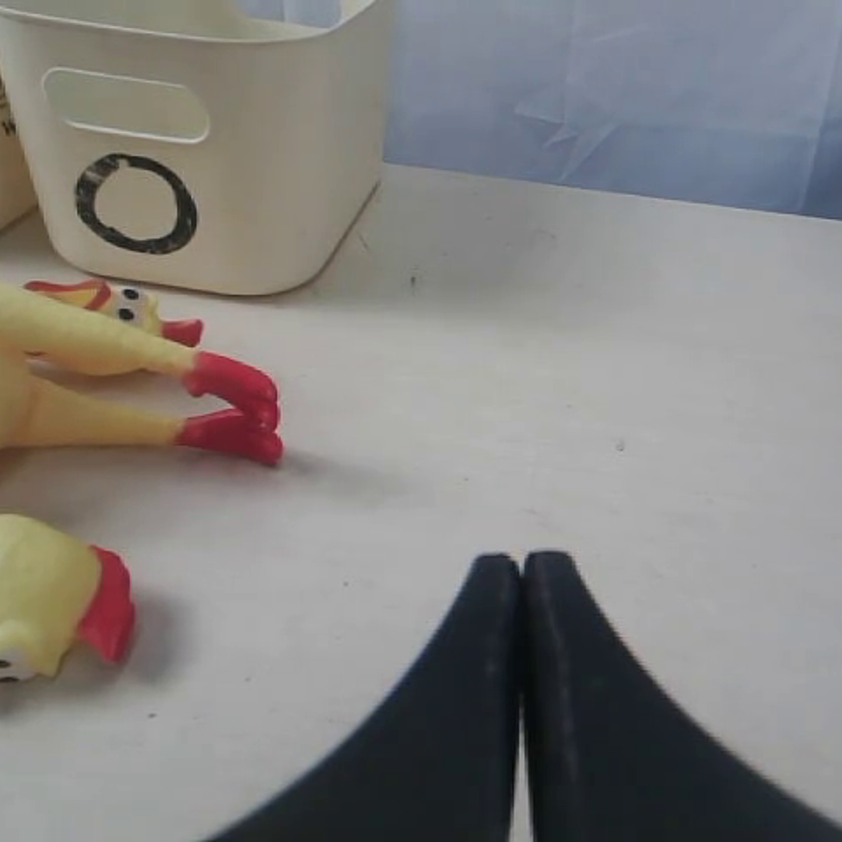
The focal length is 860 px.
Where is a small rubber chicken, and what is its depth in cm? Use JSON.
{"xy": [16, 407], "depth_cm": 35.3}
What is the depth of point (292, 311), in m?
0.49
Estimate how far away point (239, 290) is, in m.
0.48
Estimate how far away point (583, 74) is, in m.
0.74
